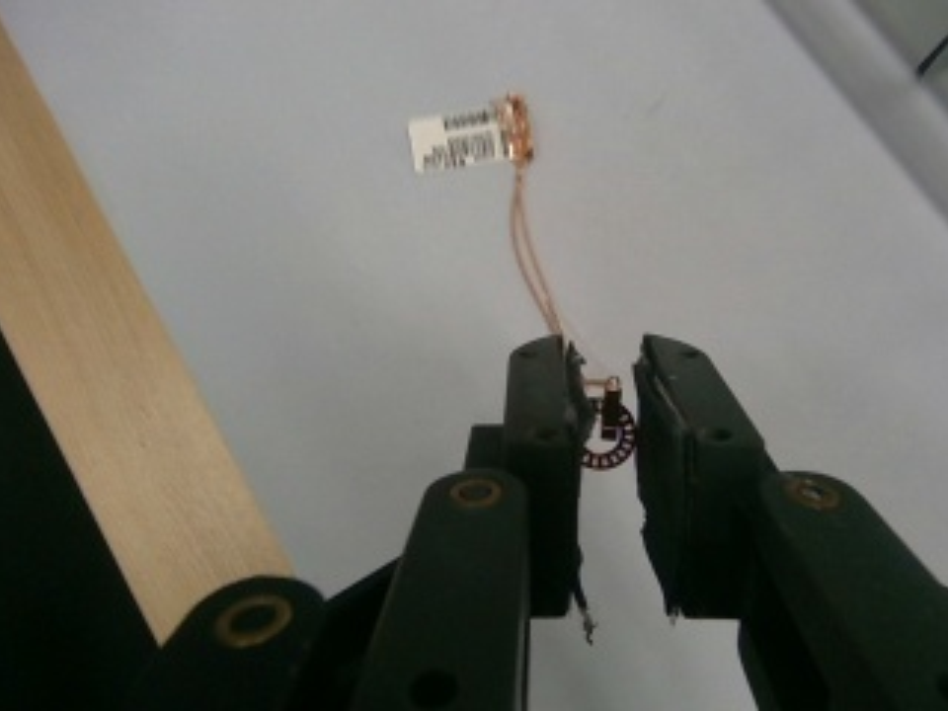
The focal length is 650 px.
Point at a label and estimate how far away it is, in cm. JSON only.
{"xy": [457, 140], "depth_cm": 18.5}
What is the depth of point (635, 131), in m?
0.182
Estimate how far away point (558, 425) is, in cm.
8.0
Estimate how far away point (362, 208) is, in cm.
18.4
